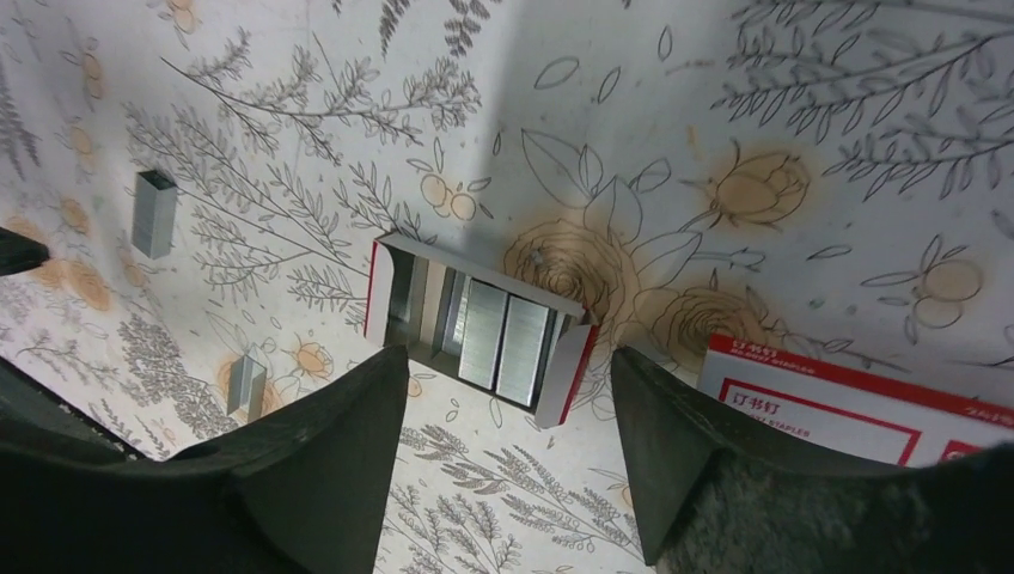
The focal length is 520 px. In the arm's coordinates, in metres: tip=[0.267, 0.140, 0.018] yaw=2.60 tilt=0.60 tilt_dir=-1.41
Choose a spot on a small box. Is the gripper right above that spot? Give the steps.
Small box: at (498, 334)
Spot straight below the gripper: (516, 347)
Gap right in the image ≈ -0.006 m
Gap up in the image ≈ 0.002 m
Image right, in the arm's axes = (cos(yaw), sin(yaw)) = (cos(2.60), sin(2.60)) = (-0.857, 0.516)
Image up, in the arm's axes = (-sin(yaw), cos(yaw)) = (-0.516, -0.857)
Move = gap right × image right + gap up × image up = -0.006 × (-0.857, 0.516) + 0.002 × (-0.516, -0.857) = (0.004, -0.005) m
Target = tip + move = (0.267, 0.140) + (0.004, -0.005) = (0.271, 0.135) m
Distance to move = √(0.004² + (-0.005)²) = 0.006 m
Lined up (within 0.02 m)? 0.006 < 0.02, so yes
